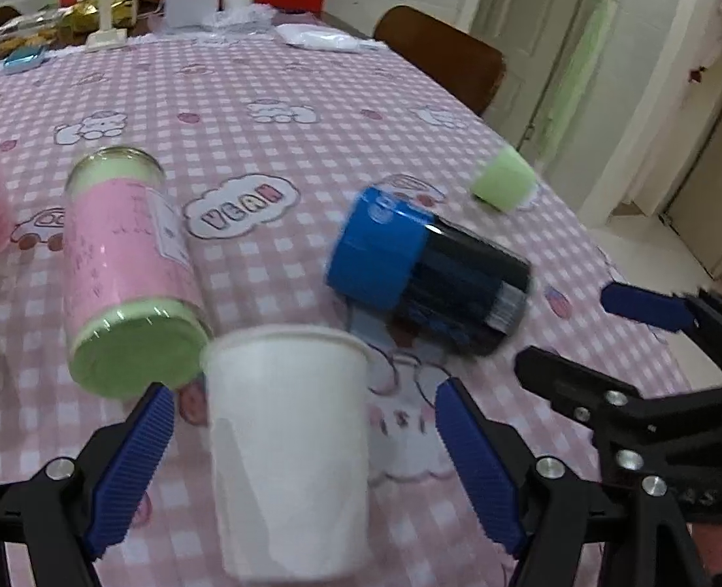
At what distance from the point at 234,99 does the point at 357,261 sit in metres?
0.31

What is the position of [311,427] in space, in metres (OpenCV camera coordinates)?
(-0.016, 0.045, 0.129)

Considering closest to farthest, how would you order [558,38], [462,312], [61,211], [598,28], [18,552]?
1. [18,552]
2. [462,312]
3. [61,211]
4. [598,28]
5. [558,38]

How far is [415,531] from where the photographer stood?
0.17m

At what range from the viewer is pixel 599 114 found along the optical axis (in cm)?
171.9

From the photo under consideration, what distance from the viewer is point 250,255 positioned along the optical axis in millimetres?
255

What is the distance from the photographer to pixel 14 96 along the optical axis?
1.073 feet

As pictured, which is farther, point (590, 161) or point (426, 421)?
point (590, 161)

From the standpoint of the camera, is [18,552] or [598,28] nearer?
[18,552]

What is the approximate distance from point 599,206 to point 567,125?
478 mm

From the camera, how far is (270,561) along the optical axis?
108mm

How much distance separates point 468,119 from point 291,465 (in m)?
0.53

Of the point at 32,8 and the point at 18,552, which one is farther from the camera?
the point at 32,8

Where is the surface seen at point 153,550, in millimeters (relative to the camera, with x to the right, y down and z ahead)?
(-84, 113, 130)

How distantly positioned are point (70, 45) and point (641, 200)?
3.28m

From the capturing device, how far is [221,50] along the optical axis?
1.688 ft

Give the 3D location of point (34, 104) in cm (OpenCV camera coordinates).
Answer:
(-38.3, -22.9, 32.3)

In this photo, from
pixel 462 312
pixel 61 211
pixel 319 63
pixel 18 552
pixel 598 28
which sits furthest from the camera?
pixel 598 28

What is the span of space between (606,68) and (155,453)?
2.35 meters

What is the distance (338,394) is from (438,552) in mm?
105

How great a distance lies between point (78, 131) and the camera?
303 mm

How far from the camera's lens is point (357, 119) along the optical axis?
42.9 centimetres

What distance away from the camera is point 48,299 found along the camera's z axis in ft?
0.62
